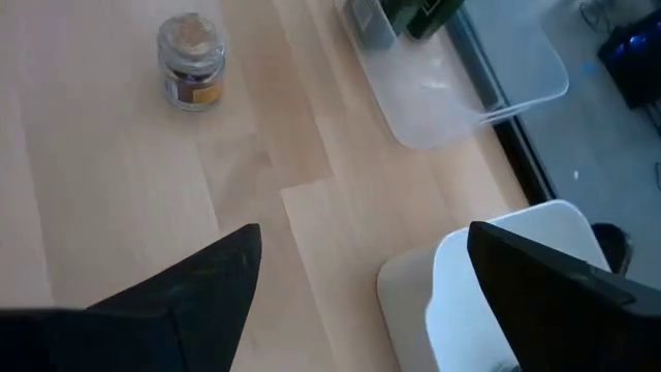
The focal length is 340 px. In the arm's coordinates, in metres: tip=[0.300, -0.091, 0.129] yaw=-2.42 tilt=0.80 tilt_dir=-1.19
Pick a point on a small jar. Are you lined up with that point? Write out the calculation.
Small jar: at (191, 48)
Going straight down, the gripper lands at: (280, 283)
Error right in the picture ≈ -0.073 m
Error up in the picture ≈ 0.124 m
Picture right, in the arm's axes = (cos(yaw), sin(yaw)) = (cos(-2.42), sin(-2.42)) = (-0.751, -0.661)
Picture up, in the arm's axes = (-sin(yaw), cos(yaw)) = (0.661, -0.751)
Move = error right * picture right + error up * picture up = -0.073 * (-0.751, -0.661) + 0.124 * (0.661, -0.751) = (0.137, -0.045) m
New position = tip + move = (0.300, -0.091) + (0.137, -0.045) = (0.437, -0.136) m
Length of the move = sqrt(0.137^2 + (-0.045)^2) = 0.144 m
Lined up (within 0.02 m)? 0.144 >= 0.02, so no
